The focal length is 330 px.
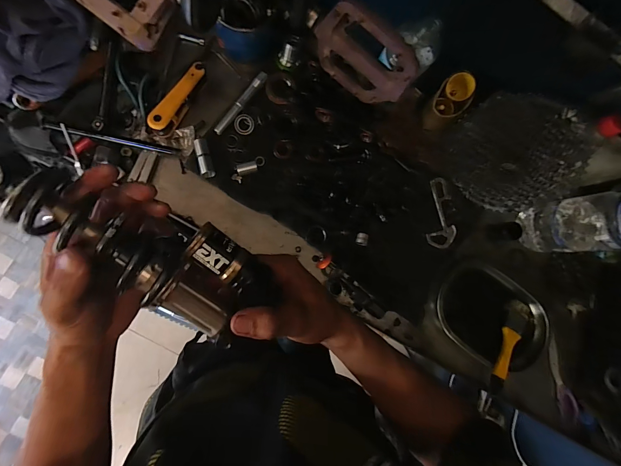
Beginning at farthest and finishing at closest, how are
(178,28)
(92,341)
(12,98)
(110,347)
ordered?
1. (178,28)
2. (12,98)
3. (110,347)
4. (92,341)

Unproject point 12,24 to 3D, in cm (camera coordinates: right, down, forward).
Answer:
(-36.1, -25.3, 38.4)

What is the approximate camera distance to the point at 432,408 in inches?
13.60

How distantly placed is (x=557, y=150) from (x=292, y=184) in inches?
15.87

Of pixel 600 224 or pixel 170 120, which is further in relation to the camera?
pixel 600 224

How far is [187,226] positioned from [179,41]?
0.31 metres

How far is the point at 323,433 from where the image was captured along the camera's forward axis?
0.998 ft

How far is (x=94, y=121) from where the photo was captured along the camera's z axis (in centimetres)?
47.5

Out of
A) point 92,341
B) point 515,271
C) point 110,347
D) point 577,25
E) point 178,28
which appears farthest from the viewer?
point 515,271

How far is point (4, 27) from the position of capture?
38.5cm

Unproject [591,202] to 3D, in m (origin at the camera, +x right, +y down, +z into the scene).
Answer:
(0.503, -0.055, 0.596)

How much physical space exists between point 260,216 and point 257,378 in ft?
0.85

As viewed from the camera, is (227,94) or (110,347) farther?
(227,94)

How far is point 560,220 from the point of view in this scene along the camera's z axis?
1.930ft

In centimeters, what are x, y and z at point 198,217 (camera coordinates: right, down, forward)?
(-18.2, -2.6, 52.3)

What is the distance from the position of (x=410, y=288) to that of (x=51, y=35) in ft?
2.08

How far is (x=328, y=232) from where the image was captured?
54.5cm

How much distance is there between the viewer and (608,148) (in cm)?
54.7

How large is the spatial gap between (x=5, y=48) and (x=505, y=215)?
81.4 centimetres

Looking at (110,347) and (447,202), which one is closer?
(110,347)

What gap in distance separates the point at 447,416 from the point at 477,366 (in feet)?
0.89

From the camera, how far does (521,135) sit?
49.6 centimetres

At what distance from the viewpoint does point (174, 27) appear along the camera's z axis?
533mm
